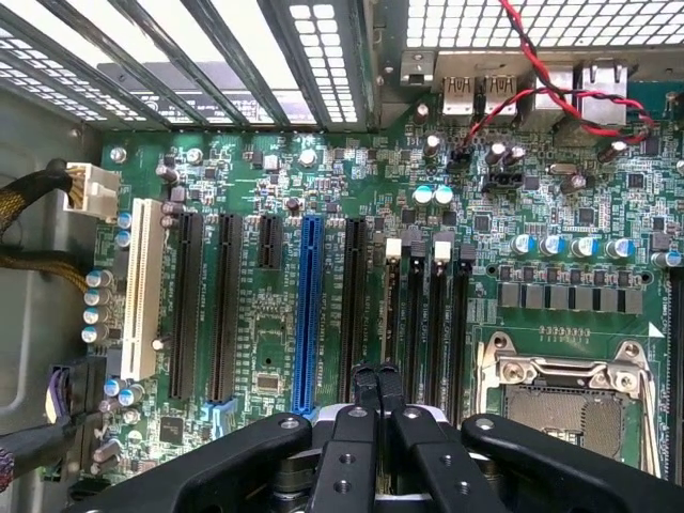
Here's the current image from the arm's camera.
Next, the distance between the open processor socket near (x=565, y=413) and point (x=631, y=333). roughly 4.5 centimeters
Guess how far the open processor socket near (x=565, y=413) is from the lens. The depth is 18.3 centimeters.
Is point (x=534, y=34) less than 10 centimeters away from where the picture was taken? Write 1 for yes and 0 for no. 0
